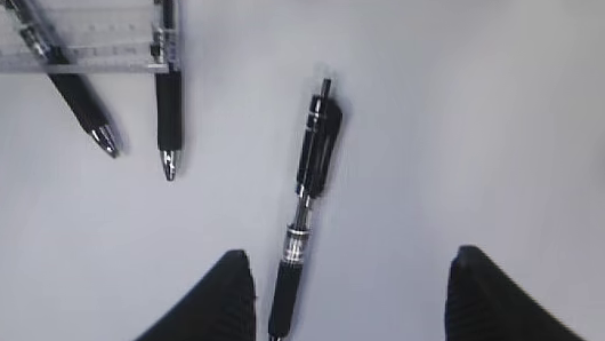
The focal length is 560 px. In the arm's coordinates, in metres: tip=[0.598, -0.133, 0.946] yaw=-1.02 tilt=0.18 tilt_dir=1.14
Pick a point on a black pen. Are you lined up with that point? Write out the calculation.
Black pen: at (305, 219)
Where the gripper would land: (373, 114)
Offset right in the picture: about -0.032 m
Offset up in the picture: about -0.051 m
Picture right, in the arm's axes = (cos(yaw), sin(yaw)) = (cos(-1.02), sin(-1.02)) = (0.523, -0.852)
Picture up, in the arm's axes = (-sin(yaw), cos(yaw)) = (0.852, 0.523)
Move = offset right * picture right + offset up * picture up = -0.032 * (0.523, -0.852) + (-0.051) * (0.852, 0.523) = (-0.060, 0.001) m
New position = tip + move = (0.598, -0.133) + (-0.060, 0.001) = (0.538, -0.132) m
Length of the move = sqrt((-0.060)^2 + 0.001^2) = 0.060 m
Lined up (within 0.02 m)? 0.060 >= 0.02, so no
